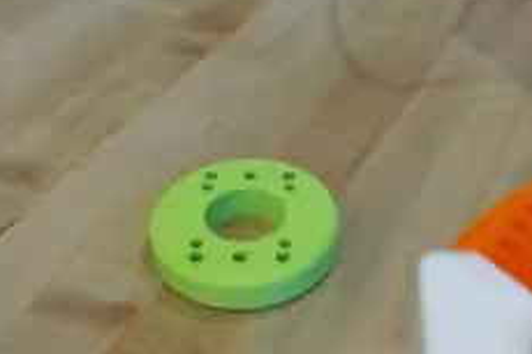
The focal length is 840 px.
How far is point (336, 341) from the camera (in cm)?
36.3
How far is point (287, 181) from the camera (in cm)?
41.6
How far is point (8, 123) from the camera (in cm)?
47.7
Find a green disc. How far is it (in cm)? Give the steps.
Pixel: (237, 271)
Opposite edges: (149, 234), (336, 234)
Size in pixels = 336 - 149 = 187 px
Physical size ~ 8.6 cm
Depth = focal length * physical size / size in pixels = 840 * 8.6 / 187 = 38.6 cm
